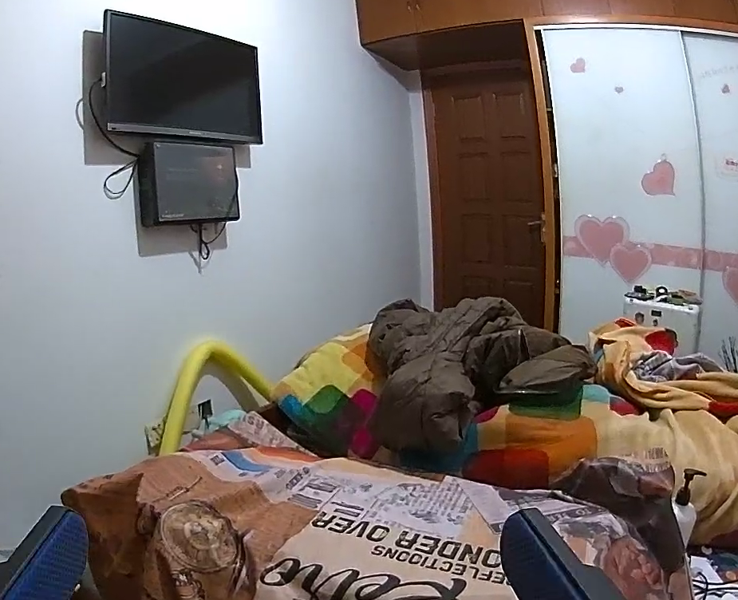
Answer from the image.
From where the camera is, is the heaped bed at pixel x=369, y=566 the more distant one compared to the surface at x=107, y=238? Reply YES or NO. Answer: NO
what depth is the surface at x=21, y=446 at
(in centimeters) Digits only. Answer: 109.9
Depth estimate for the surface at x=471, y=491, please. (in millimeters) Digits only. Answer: 774
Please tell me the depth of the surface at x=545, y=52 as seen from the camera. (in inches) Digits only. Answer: 89.1
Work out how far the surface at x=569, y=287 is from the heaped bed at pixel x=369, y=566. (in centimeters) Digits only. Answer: 212.4
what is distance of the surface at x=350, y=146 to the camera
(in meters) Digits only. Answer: 2.621
